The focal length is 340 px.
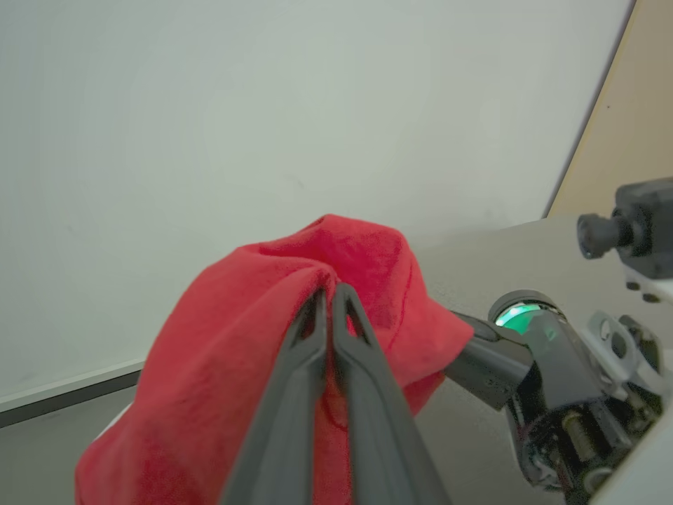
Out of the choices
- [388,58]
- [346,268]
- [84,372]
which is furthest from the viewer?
[388,58]

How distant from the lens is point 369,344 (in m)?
0.081

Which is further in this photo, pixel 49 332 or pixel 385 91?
pixel 385 91

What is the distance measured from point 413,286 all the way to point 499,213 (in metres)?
1.455

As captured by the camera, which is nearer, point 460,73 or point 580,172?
point 460,73

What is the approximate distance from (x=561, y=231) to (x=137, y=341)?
1.066m

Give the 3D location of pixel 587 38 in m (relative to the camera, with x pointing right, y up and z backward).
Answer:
(0.897, 0.763, -1.236)

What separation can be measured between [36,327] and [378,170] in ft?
2.650

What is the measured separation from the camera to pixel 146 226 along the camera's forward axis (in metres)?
0.610

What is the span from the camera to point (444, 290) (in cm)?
61.6

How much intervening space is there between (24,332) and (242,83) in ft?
1.917

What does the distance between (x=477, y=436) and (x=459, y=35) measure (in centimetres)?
90.9

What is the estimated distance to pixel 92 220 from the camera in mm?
551

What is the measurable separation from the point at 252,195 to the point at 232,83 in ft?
0.699

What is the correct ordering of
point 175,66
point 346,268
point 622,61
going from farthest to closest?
1. point 622,61
2. point 175,66
3. point 346,268

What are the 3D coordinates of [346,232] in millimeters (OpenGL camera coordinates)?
(4, 7, -121)

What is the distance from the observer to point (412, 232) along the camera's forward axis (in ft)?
3.660

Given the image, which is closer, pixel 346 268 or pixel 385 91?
pixel 346 268

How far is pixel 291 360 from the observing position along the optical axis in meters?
0.076

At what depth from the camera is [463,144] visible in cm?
108.0

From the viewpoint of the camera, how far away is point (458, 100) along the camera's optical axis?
976 millimetres

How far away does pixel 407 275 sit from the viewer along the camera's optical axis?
11.8 centimetres

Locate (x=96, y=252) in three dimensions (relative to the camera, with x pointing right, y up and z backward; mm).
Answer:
(-420, 1, -572)
